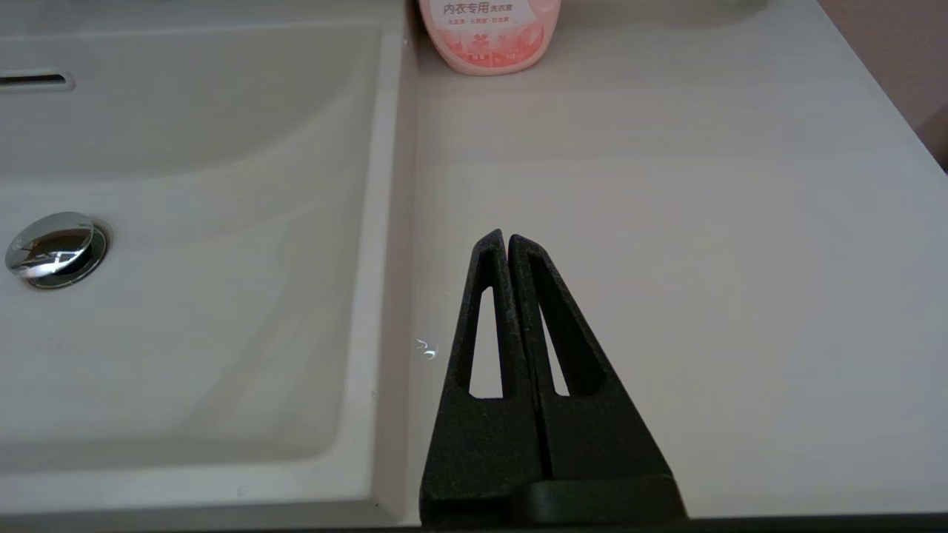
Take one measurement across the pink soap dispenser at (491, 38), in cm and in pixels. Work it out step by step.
Actual size ~ 9.5 cm
Edges: (430, 38), (551, 38)
Size in the image = 551 - 430 = 121 px
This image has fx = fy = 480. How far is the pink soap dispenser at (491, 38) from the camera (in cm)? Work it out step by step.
Depth = focal length * actual size / size in the image = 480 * 9.5 / 121 = 37.7 cm
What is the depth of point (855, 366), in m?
0.262
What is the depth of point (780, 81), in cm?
38.1
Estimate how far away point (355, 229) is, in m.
0.277
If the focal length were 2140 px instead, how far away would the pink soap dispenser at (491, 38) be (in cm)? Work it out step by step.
Depth = focal length * actual size / size in the image = 2140 * 9.5 / 121 = 168.0 cm
